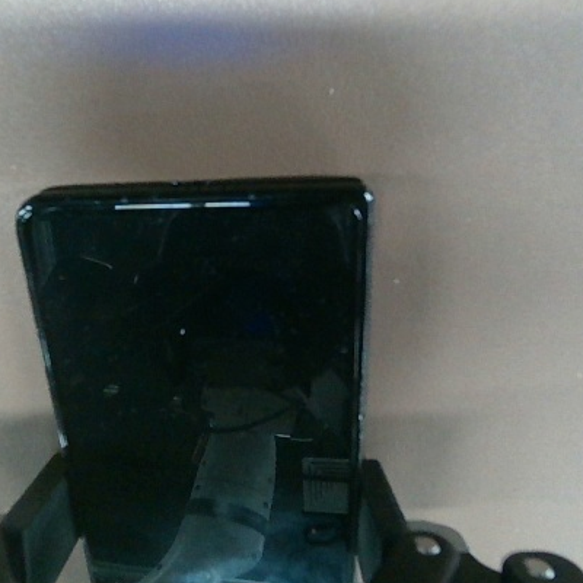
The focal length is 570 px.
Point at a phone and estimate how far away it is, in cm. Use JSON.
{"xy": [198, 305], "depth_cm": 11.7}
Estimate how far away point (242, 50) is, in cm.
11.0
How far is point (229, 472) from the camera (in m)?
0.132
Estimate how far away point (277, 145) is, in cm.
11.7
